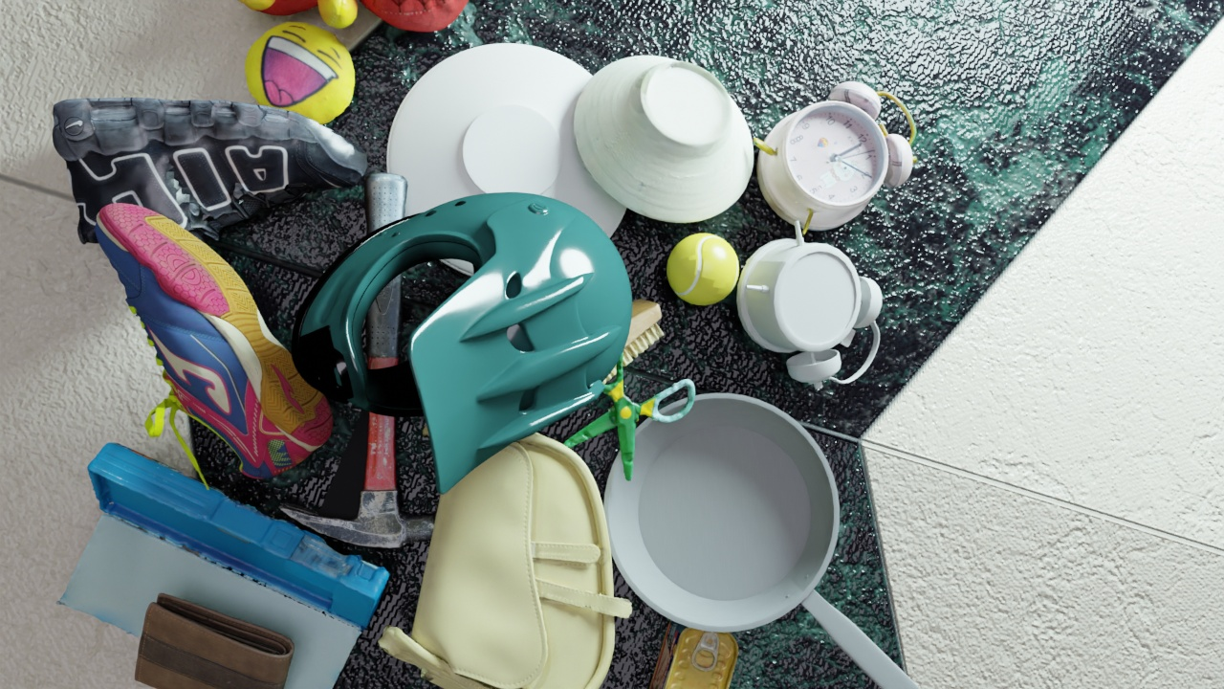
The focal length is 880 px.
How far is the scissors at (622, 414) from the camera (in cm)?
76.4
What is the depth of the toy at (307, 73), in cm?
78.2
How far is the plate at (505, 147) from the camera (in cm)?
80.4
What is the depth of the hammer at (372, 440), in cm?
76.8
